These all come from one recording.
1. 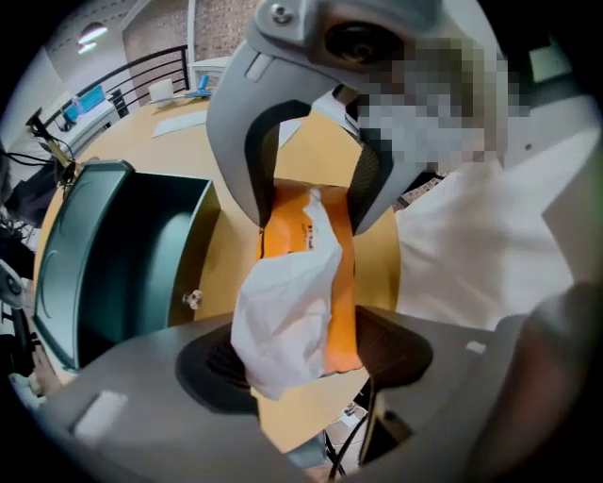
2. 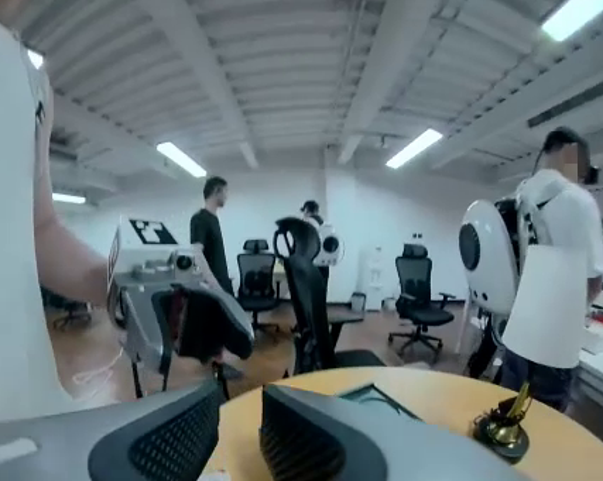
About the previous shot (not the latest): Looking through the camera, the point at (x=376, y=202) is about 8 cm away.
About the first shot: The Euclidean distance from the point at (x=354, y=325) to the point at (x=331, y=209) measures 9 cm.
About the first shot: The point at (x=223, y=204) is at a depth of 17 cm.
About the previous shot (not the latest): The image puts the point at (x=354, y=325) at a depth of 9 cm.
